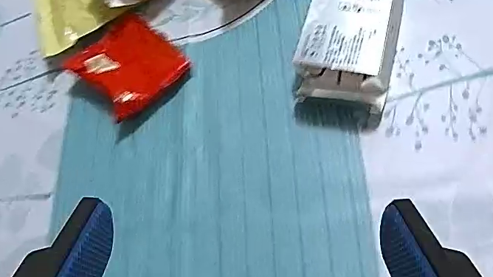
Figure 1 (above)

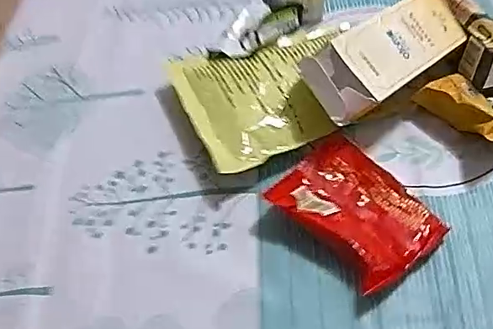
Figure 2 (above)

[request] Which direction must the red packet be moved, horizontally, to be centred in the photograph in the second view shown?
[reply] Left
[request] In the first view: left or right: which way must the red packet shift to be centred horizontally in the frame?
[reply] Right
